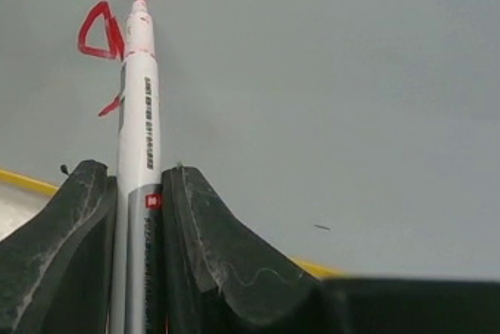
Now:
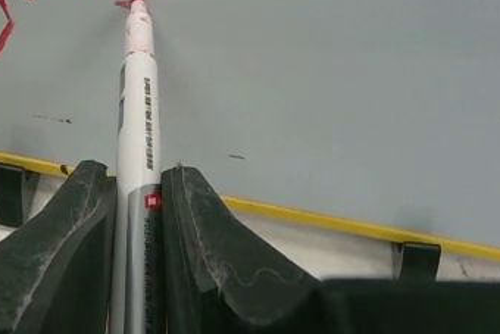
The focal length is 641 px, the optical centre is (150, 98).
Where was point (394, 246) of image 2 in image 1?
hidden
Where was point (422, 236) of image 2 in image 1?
hidden
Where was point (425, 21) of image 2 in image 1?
out of view
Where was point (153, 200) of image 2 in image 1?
on the gripper
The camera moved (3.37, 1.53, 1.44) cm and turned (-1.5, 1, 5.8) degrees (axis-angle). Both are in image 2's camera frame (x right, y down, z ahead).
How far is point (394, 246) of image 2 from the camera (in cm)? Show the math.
In image 1: hidden, so can't triangulate
Depth ≈ 24.7 cm
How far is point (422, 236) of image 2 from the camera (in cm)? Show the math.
In image 1: hidden, so can't triangulate
Depth ≈ 23.9 cm
